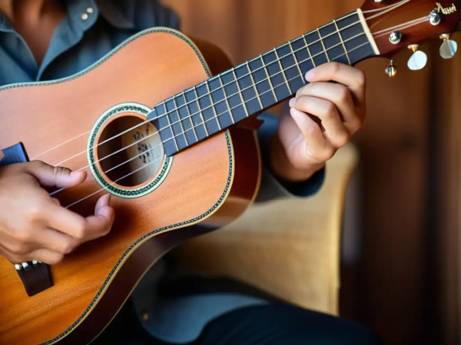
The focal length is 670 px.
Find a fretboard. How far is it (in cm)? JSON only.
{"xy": [257, 82], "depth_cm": 52.8}
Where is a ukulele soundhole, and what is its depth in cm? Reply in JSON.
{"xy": [128, 152], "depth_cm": 61.0}
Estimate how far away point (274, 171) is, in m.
0.64
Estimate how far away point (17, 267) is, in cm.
56.1
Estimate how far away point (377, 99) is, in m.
0.87
